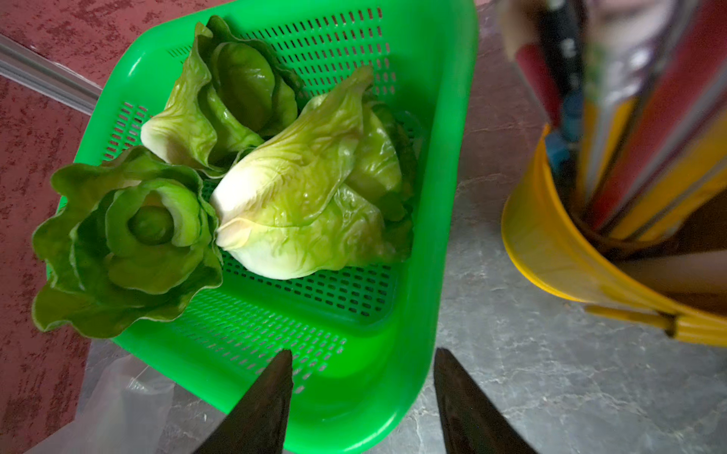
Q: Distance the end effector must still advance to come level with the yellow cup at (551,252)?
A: 3.3 centimetres
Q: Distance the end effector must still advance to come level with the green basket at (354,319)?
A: 9.7 centimetres
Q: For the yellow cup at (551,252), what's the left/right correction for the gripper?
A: right 8.4 centimetres
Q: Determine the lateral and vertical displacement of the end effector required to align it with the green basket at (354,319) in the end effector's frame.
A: left 0.5 centimetres and down 7.8 centimetres
